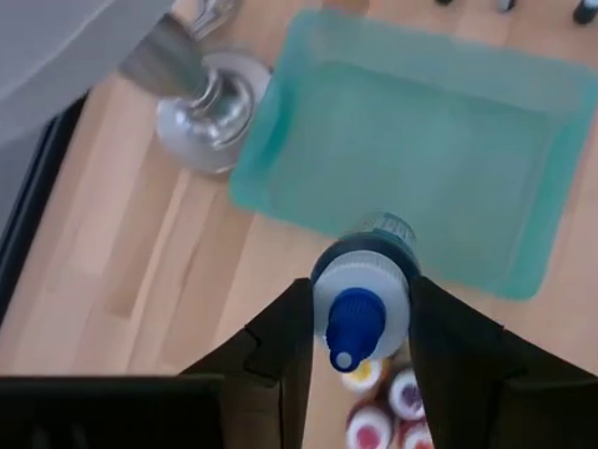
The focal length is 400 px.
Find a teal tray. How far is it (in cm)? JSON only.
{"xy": [422, 150], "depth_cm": 38.7}
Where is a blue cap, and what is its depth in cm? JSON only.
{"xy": [359, 327], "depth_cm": 9.1}
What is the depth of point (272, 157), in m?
0.402
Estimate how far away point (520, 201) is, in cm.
36.3
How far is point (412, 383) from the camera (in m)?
0.269
